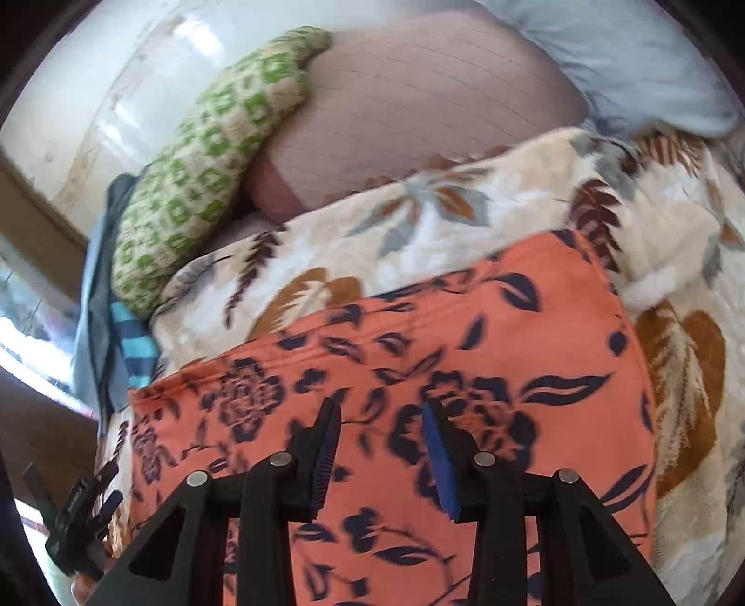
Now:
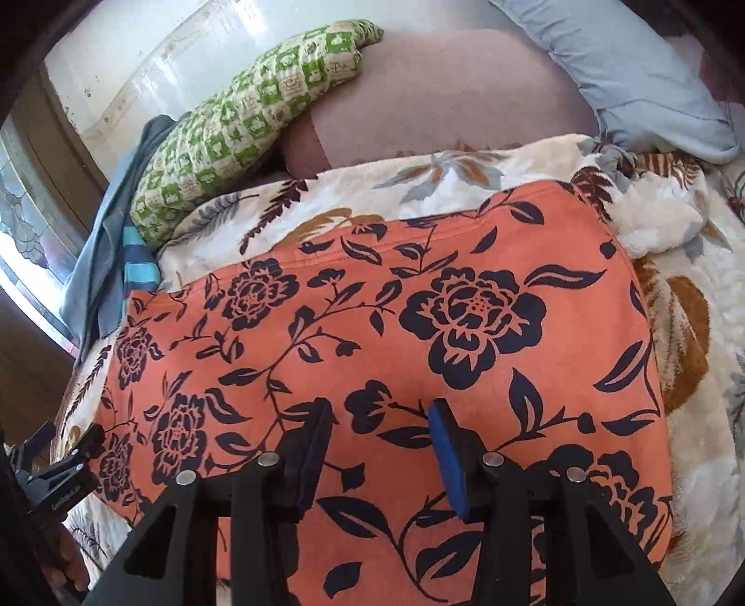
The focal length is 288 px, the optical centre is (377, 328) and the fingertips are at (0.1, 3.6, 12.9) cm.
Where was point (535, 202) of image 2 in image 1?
[529, 272]
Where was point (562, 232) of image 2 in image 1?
[561, 320]
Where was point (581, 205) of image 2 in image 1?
[584, 268]
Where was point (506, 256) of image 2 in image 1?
[498, 356]
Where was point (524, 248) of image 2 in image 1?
[517, 344]
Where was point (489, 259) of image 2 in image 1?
[479, 360]
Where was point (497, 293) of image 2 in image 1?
[489, 408]
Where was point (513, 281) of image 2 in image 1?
[506, 391]
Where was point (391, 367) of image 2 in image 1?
[385, 495]
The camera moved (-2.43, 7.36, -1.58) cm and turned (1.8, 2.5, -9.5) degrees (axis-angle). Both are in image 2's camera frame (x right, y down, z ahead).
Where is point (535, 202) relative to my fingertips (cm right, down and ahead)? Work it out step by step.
In image 1: (529, 272)
Lens distortion: too large to triangulate
Depth by eye ~ 16.1 cm
Right of the camera ~ 10.8 cm
Down from the camera ~ -8.6 cm
Offset = (right, down, depth) - fingertips = (10.8, -8.6, 16.1) - (0.1, 3.6, 12.9) = (10.7, -12.2, 3.2) cm
Between the fingers? no
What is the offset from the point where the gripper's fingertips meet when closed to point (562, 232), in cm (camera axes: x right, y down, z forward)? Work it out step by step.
In image 1: (561, 320)
Lens distortion: too large to triangulate
Depth by eye ~ 14.1 cm
Right of the camera ~ 11.2 cm
Down from the camera ~ -5.9 cm
Offset = (right, down, depth) - fingertips = (11.2, -5.9, 14.1) - (0.1, 3.6, 12.9) = (11.1, -9.5, 1.2) cm
Between the fingers? no
